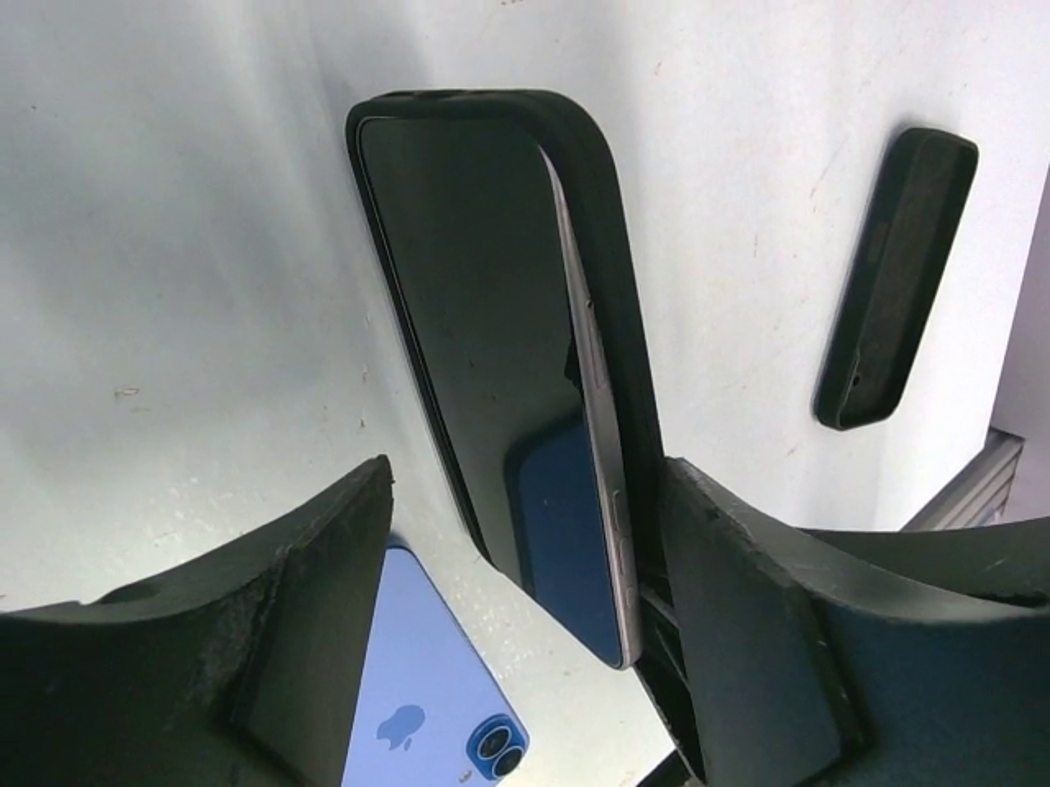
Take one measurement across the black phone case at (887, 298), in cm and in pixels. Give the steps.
Actual span ≈ 15.3 cm
Endpoints: (847, 429), (940, 131)
Span in pixels = √((940 − 847)² + (429 − 131)²) = 312 px
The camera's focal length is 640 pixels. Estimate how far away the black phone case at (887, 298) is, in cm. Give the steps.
Depth = focal length × actual span ÷ span in pixels = 640 × 15.3 ÷ 312 = 31.4 cm
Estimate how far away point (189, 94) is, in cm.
13.2
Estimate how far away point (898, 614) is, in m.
0.061
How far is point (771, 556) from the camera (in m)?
0.089
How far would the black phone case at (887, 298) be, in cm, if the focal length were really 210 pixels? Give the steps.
Depth = focal length × actual span ÷ span in pixels = 210 × 15.3 ÷ 312 = 10.3 cm
